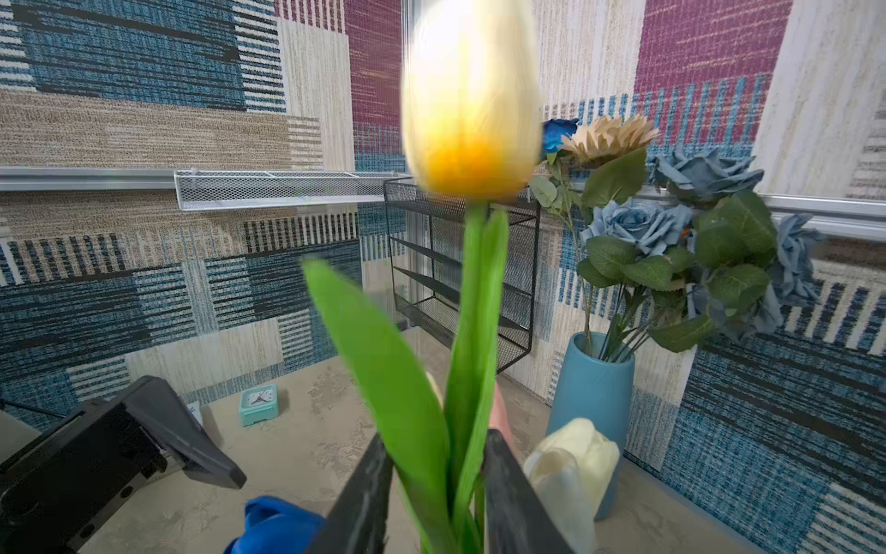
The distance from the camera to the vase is 0.353 m.
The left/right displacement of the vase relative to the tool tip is 0.181 m to the right.
